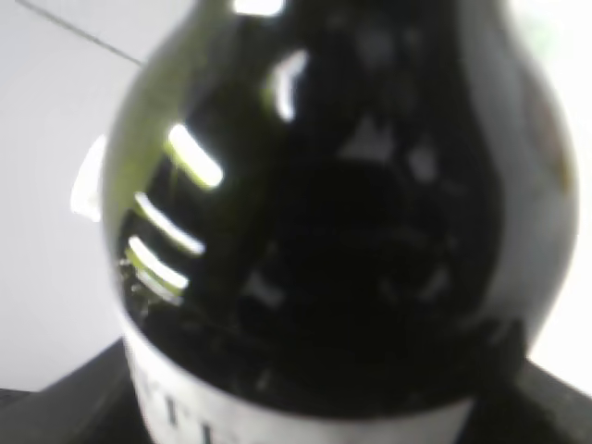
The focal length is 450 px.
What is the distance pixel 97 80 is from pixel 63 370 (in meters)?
0.33

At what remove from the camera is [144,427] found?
0.282 ft

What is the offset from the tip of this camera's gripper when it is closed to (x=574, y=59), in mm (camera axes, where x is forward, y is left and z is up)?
(97, -129, 103)

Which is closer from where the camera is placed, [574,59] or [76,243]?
[574,59]

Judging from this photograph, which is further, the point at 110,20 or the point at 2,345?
the point at 2,345

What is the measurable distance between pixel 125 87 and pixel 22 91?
77 mm

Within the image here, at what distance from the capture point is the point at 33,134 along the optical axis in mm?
378

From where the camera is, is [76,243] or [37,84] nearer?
[37,84]

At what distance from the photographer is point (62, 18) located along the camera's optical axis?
34.3cm

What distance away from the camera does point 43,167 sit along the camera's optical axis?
391 mm

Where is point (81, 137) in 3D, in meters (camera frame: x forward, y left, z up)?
(0.387, 0.184, 0.060)

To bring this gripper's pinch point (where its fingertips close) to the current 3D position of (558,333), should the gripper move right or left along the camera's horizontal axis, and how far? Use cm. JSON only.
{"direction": "right", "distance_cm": 10.1}

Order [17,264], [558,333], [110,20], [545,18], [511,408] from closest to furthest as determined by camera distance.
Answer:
[511,408] → [558,333] → [545,18] → [110,20] → [17,264]

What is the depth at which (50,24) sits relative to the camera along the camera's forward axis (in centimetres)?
34.5

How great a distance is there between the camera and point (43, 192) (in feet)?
1.32

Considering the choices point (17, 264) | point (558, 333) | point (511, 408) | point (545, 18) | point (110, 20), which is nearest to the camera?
point (511, 408)

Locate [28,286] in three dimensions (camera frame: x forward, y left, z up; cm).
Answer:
(44.2, 26.1, -7.5)

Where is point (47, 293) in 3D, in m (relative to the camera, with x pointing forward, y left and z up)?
(0.453, 0.248, -0.084)

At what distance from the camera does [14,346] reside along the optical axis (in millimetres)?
473

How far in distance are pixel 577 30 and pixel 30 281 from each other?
0.48 meters

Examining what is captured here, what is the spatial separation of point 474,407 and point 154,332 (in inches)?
2.57

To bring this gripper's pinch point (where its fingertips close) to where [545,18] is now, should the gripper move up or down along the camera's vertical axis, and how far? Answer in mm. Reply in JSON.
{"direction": "up", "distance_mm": 132}

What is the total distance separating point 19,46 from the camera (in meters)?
0.34

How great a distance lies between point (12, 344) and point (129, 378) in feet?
1.59

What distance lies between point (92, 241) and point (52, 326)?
0.369 ft

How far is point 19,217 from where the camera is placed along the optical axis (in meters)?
0.41

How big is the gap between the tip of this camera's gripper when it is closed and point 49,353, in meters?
0.47
